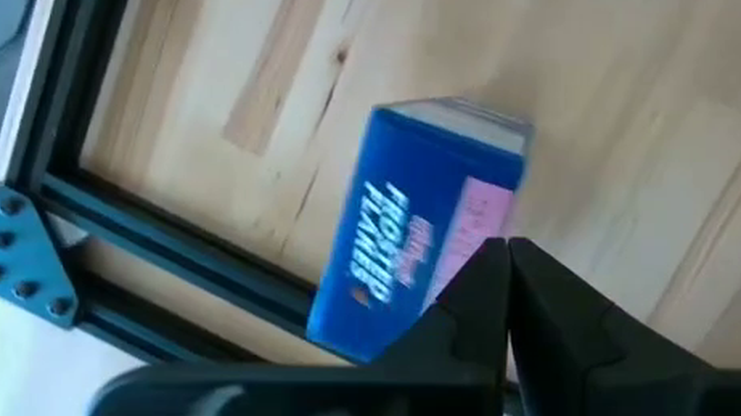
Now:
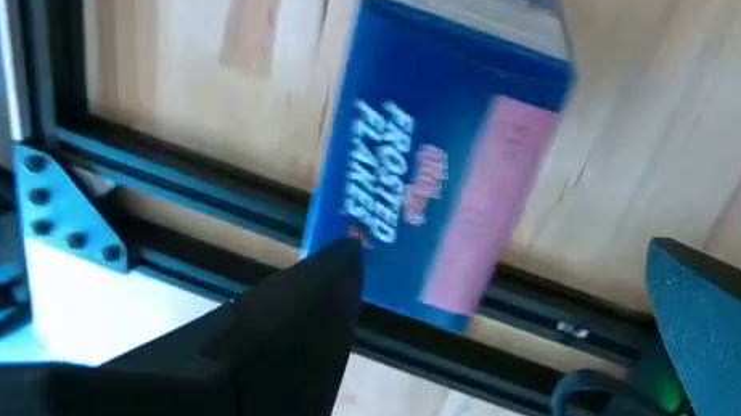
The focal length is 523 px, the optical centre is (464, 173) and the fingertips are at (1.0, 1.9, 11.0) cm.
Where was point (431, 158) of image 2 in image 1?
[418, 227]
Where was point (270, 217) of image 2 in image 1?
[234, 282]
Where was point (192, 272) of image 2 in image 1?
[139, 333]
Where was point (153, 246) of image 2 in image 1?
[106, 303]
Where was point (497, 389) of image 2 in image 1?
out of view
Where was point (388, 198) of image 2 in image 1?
[384, 261]
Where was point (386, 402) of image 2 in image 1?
out of view
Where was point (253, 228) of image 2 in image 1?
[214, 291]
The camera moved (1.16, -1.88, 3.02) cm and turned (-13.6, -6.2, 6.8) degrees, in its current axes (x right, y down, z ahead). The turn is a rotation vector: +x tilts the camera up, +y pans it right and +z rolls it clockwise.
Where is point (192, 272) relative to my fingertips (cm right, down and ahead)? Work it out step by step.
In image 1: (139, 333)
Lens distortion: small
Without the rotation = (139, 333) rotated by (13.6, 6.2, -6.8) degrees = (238, 229)
Shift in x = 238 - 192 = 46 px
Pixels from centre = 238 - 464 = -226 px
Depth = (focal length * move right - pixels from centre * move ahead) / shift = (523 * 1.16 - (-226) * 3.02) / 46 = (606.68 - (-682.52)) / 46 = 1289.2 / 46 = 28.0 cm
Right of the camera ~ -14.8 cm
Down from the camera ~ 5.3 cm
From the fingertips = (right, down, depth) - fingertips = (-14.8, 5.3, 28.0) - (1.0, 1.9, 11.0) = (-15.8, 3.4, 17.0) cm
If I closed now, would that point be between the fingertips? no
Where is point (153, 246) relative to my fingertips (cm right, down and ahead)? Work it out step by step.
In image 1: (106, 303)
Lens distortion: small
Without the rotation = (106, 303) rotated by (13.6, 6.2, -6.8) degrees = (203, 206)
Shift in x = 203 - 153 = 50 px
Pixels from centre = 203 - 464 = -261 px
Depth = (focal length * move right - pixels from centre * move ahead) / shift = (523 * 1.16 - (-261) * 3.02) / 50 = (606.68 - (-788.22)) / 50 = 1394.9 / 50 = 27.9 cm
Right of the camera ~ -16.8 cm
Down from the camera ~ 3.9 cm
From the fingertips = (right, down, depth) - fingertips = (-16.8, 3.9, 27.9) - (1.0, 1.9, 11.0) = (-17.8, 2.0, 16.9) cm
If I closed now, would that point be between the fingertips? no
